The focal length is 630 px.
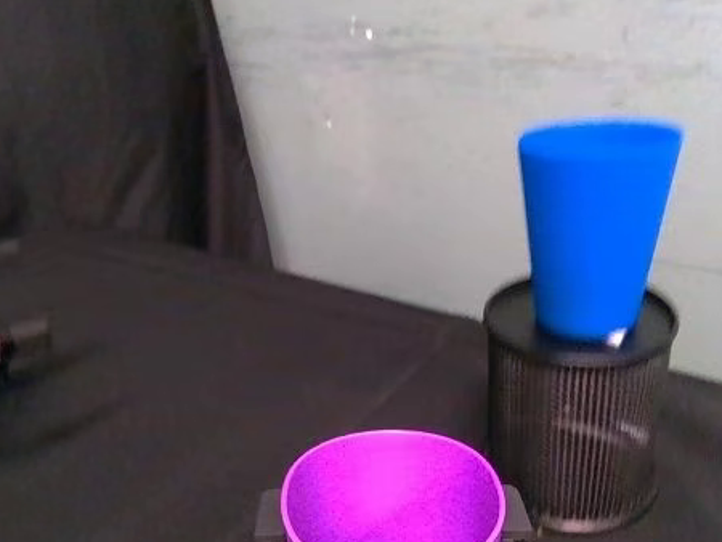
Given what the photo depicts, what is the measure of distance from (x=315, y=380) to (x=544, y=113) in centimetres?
40.9

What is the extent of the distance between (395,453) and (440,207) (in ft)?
2.207

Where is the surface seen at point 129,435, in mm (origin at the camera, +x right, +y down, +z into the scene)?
(-149, 106, 397)

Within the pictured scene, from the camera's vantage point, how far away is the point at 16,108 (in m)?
0.749

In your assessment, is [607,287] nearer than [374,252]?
Yes

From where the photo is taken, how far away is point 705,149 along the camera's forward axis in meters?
0.592

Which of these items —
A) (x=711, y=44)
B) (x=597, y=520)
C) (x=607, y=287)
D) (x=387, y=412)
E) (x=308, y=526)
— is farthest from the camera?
(x=711, y=44)

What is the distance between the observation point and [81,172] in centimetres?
81.8

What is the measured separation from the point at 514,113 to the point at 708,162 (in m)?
0.201

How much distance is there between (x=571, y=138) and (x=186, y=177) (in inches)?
29.04

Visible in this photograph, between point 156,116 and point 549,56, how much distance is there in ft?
1.704

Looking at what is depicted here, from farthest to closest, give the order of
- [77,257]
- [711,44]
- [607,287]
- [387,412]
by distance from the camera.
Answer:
[77,257], [711,44], [387,412], [607,287]

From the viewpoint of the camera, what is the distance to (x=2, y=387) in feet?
1.524

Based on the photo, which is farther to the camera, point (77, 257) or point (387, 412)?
point (77, 257)

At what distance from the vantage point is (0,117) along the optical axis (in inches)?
29.20

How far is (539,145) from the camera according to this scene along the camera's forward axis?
28.2cm

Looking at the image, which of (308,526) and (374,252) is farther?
(374,252)

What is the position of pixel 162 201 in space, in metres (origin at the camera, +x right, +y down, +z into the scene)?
(-0.285, -0.100, 0.908)

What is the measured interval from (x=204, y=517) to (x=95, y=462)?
9.4 centimetres

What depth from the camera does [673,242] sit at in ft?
2.110

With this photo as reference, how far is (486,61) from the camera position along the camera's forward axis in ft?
2.290

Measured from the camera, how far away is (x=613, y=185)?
0.238 meters

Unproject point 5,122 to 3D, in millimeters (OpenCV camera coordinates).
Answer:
(-422, -176, 745)
